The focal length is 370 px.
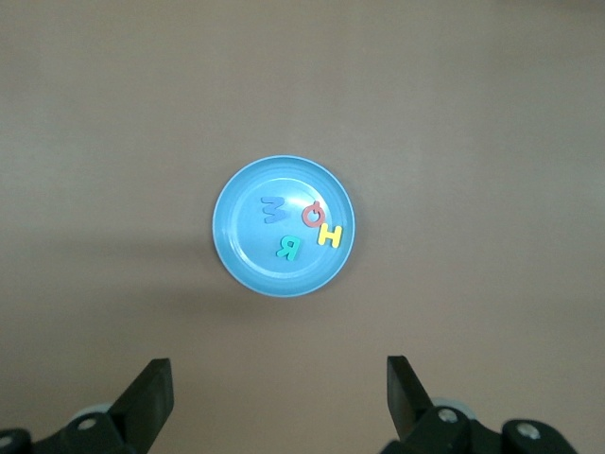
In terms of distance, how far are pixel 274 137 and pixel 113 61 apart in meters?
0.250

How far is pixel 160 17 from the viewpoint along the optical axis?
51.1 centimetres

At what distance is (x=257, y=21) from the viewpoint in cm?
51.8

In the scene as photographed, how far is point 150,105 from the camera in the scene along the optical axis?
0.518 meters

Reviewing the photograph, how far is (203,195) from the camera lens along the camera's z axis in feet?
1.733

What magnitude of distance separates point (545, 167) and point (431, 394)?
0.385 meters

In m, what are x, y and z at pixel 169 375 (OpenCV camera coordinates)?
(-0.055, 0.060, 0.147)

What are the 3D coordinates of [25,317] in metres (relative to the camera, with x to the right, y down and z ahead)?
(-0.405, 0.129, 0.525)

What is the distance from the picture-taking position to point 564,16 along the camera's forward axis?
53.5 cm

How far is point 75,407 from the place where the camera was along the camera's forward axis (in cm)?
53.5

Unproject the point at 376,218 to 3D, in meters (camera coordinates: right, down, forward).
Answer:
(0.106, -0.015, 0.540)

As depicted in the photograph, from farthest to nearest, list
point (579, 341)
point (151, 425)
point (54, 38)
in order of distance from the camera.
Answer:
point (579, 341) > point (54, 38) > point (151, 425)

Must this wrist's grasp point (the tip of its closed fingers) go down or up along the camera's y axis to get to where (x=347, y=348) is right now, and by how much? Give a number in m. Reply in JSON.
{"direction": "down", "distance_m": 0.120}

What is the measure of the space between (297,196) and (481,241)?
0.285 metres

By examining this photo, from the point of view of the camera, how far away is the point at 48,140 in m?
0.514

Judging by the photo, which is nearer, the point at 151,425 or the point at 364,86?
the point at 151,425

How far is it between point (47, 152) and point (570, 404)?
0.871 metres

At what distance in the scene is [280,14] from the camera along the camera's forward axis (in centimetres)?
51.8

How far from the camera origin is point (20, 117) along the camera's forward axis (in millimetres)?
510

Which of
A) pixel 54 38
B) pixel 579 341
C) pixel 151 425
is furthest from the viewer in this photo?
pixel 579 341

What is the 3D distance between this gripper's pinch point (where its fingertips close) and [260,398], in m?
0.433

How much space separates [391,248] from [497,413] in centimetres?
31.0

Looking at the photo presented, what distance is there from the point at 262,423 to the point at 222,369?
0.103 meters

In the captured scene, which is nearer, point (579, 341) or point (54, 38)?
point (54, 38)

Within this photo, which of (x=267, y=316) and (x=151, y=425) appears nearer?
(x=151, y=425)

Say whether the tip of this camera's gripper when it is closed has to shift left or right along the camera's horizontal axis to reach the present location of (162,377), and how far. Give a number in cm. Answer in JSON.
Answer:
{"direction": "left", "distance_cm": 4.3}

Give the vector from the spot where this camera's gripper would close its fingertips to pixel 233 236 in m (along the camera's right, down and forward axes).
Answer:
(-0.091, -0.048, 0.359)
